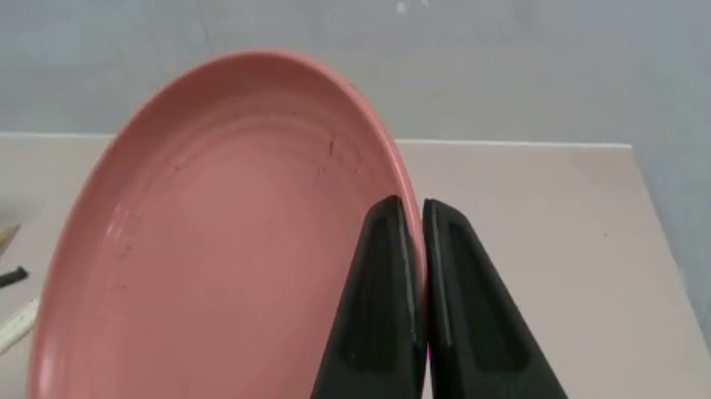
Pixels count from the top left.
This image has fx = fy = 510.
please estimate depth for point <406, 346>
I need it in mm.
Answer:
81 millimeters
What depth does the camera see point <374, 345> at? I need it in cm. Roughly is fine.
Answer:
8 centimeters
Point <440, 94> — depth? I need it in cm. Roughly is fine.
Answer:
74 centimeters
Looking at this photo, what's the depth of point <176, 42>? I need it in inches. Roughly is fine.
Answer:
32 inches
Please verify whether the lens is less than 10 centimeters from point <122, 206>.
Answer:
no
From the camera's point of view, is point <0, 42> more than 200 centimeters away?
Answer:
no
